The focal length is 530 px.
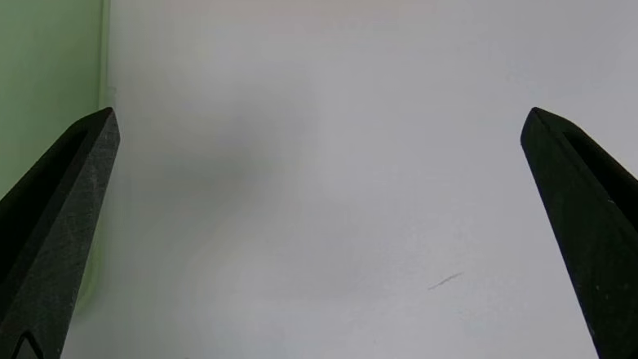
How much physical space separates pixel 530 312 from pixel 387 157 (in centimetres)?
12.3

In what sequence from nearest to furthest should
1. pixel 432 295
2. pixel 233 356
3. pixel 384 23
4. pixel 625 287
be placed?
pixel 625 287 → pixel 233 356 → pixel 432 295 → pixel 384 23

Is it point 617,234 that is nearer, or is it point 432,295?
point 617,234

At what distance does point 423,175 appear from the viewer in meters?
0.332

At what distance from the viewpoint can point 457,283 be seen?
32.4 centimetres

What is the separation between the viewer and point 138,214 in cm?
30.4

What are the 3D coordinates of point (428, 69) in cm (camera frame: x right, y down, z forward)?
(7.0, -7.1, 34.5)

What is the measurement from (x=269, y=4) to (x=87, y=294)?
210mm

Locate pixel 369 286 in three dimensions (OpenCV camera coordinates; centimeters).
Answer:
(2.9, 6.2, 31.6)

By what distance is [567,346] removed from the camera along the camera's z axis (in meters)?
0.326

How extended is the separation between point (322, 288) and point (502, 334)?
0.354 ft

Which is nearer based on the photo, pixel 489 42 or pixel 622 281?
pixel 622 281

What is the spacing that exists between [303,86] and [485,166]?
123 mm

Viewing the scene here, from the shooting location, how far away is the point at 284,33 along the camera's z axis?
1.101 ft

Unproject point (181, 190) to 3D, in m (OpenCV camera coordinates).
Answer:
(-0.082, 0.006, 0.310)

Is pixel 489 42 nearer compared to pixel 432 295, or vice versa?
pixel 432 295

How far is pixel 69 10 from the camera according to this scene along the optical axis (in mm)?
317

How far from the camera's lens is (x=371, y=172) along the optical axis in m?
0.328

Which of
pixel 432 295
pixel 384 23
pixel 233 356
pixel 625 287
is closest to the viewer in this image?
pixel 625 287

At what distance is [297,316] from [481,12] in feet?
0.755

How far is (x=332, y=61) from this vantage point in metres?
0.337

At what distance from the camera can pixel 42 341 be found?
0.242 ft

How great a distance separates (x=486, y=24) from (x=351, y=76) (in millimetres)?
100
